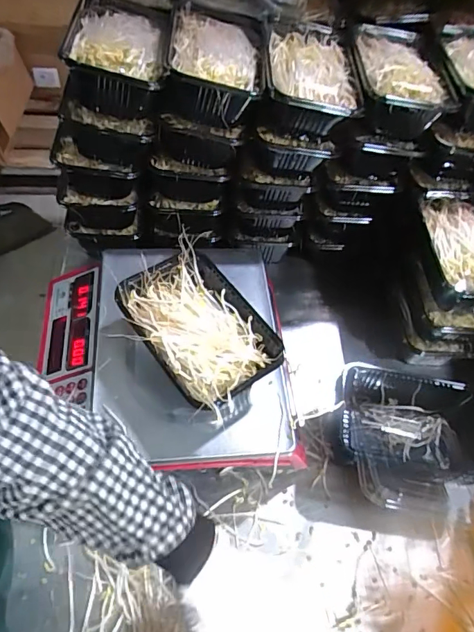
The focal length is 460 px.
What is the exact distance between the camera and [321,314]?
74.9 centimetres

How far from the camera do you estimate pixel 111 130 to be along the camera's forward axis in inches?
22.43

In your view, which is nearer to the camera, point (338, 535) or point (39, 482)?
point (39, 482)

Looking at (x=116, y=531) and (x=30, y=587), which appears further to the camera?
(x=30, y=587)

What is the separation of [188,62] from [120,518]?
0.499 m

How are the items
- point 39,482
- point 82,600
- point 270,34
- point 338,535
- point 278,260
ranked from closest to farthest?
point 39,482, point 82,600, point 338,535, point 270,34, point 278,260

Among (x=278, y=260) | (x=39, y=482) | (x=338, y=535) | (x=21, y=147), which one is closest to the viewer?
(x=39, y=482)

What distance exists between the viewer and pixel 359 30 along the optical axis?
642mm

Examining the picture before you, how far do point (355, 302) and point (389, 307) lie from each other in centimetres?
5.8

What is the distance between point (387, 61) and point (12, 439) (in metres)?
0.610

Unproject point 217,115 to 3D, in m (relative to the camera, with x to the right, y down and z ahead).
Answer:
(-0.024, -0.252, 0.579)

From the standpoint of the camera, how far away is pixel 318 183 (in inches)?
26.11

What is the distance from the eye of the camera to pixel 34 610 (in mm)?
482

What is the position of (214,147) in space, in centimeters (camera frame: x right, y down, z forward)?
(-2.9, -21.8, 59.8)

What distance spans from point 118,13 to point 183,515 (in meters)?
0.599

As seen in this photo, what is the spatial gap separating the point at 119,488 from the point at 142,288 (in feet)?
0.793

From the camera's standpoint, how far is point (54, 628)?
474 mm

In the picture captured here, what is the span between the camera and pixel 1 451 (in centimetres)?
31.3

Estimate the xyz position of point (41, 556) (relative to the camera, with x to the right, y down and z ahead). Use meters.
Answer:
(-0.216, 0.265, 0.508)

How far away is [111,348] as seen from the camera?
0.540 m

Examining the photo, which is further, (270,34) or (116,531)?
(270,34)

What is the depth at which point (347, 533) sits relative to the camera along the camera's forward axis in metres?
0.553

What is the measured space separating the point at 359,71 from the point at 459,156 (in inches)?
7.22
